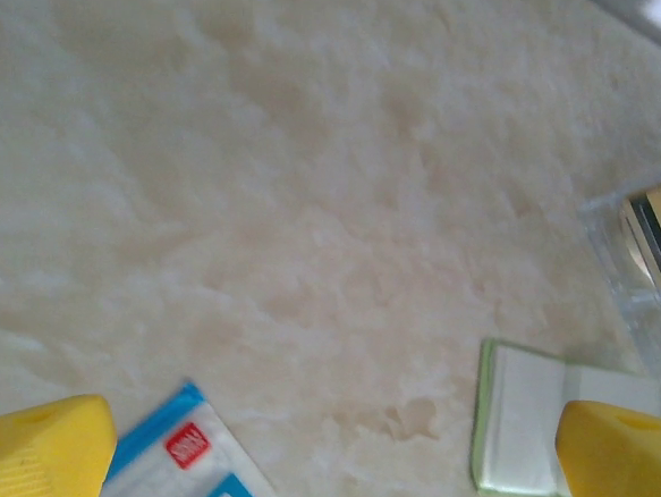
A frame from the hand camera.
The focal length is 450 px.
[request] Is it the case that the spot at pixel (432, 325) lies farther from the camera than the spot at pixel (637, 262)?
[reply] no
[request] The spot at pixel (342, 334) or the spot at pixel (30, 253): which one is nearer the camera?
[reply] the spot at pixel (30, 253)
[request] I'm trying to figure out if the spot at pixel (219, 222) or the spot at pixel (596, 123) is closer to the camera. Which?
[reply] the spot at pixel (219, 222)
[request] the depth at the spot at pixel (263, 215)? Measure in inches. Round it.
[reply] 10 in
